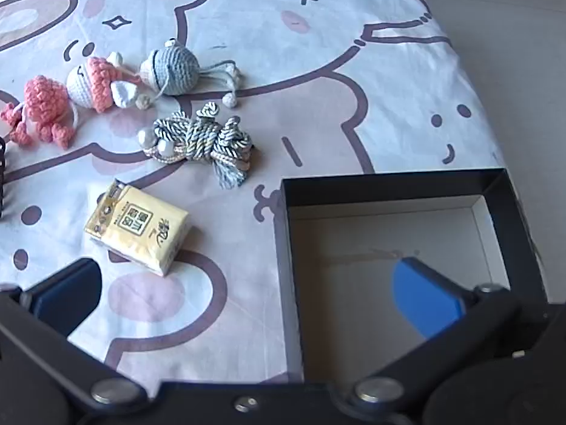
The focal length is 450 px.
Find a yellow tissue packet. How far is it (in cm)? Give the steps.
Pixel: (132, 223)
Endpoints: (122, 255), (153, 196)
Size in the image = √((153 − 122)² + (255 − 196)²) = 67 px
Physical size ≈ 5.3 cm
Depth = focal length × physical size ÷ size in the image = 450 × 5.3 ÷ 67 = 35.6 cm
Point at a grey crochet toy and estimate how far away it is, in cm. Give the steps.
Pixel: (173, 72)
Endpoints: (142, 62), (240, 80)
Size in the image = √((240 − 142)² + (80 − 62)²) = 100 px
Physical size ≈ 9.8 cm
Depth = focal length × physical size ÷ size in the image = 450 × 9.8 ÷ 100 = 44.1 cm
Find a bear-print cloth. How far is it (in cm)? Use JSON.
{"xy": [355, 81], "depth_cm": 47.4}
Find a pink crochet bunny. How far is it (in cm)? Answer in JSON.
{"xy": [45, 108], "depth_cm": 39.0}
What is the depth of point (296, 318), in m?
0.26
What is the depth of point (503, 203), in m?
0.33
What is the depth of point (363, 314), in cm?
32.7
